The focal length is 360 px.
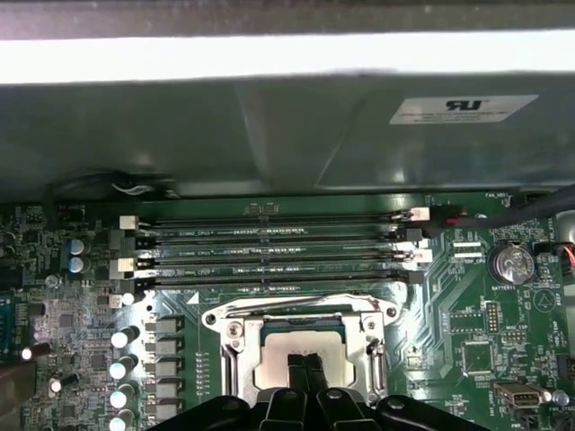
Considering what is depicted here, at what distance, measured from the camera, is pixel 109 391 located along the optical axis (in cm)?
18.0

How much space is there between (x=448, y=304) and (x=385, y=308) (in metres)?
0.034

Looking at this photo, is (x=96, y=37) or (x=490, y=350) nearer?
(x=96, y=37)

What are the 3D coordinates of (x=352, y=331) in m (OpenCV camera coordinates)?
(0.033, 0.056, 0.179)

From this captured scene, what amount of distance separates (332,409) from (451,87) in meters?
0.092

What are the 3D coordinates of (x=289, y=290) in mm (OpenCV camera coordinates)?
(1, 37, 186)

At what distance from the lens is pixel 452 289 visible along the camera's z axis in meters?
0.189

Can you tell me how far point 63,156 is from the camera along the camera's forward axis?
0.123 m

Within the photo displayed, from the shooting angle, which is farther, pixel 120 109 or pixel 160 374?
pixel 160 374

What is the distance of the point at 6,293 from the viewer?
183 millimetres

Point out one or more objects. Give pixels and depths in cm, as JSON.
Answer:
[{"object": "cpu cover", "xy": [305, 330], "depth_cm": 17.8}]

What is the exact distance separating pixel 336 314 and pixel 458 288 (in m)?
0.068

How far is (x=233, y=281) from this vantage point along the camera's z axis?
0.186m

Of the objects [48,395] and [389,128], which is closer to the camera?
[389,128]

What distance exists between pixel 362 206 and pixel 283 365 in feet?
0.301

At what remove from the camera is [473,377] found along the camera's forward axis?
18.5cm

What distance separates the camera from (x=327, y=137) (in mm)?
106

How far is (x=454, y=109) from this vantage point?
8.6 cm
